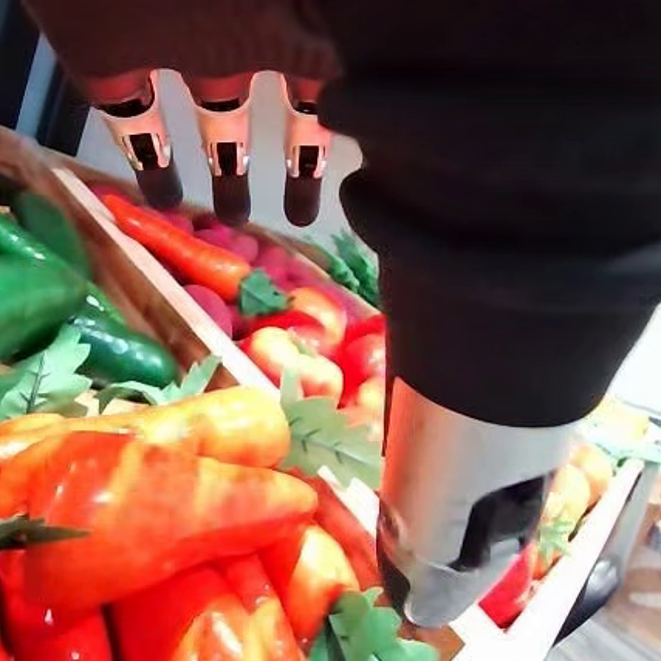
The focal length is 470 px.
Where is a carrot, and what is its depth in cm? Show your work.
Position in the image: (203, 263)
Edges: (116, 221), (240, 283)
Size in the image = √((240 - 116)² + (283 - 221)²) = 139 px
True size ≈ 13.2 cm
Depth = focal length × true size / size in the image = 470 × 13.2 / 139 = 44.6 cm
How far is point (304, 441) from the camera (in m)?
0.214
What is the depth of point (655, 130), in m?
0.046
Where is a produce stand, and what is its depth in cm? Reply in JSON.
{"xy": [482, 655], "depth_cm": 15.9}
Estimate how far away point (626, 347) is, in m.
0.068
